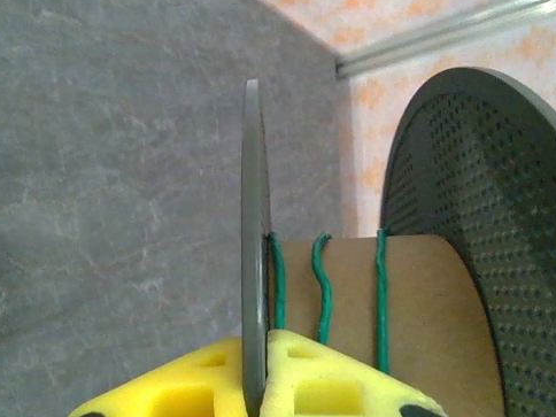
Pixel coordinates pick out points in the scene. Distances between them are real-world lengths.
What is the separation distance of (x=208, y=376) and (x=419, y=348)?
8.0 cm

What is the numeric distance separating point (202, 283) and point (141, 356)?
0.311ft

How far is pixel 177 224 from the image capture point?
442 millimetres

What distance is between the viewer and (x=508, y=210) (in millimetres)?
111

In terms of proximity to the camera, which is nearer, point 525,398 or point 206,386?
point 206,386

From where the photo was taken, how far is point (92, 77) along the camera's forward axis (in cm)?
38.2

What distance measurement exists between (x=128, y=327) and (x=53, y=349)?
2.58 inches

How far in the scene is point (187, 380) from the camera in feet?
0.240

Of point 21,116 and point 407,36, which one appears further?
point 407,36

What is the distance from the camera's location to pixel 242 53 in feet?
1.809

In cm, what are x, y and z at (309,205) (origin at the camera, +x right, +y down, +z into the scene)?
(4.3, -0.5, 63.2)

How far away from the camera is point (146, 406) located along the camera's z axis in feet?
0.223

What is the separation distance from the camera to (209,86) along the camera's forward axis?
49.8cm

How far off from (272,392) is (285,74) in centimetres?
59.3

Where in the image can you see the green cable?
(325,292)

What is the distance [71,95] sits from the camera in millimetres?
365

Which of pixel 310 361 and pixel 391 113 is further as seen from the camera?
pixel 391 113

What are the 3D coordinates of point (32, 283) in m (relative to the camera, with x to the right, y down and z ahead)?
(-0.181, 0.055, 0.328)
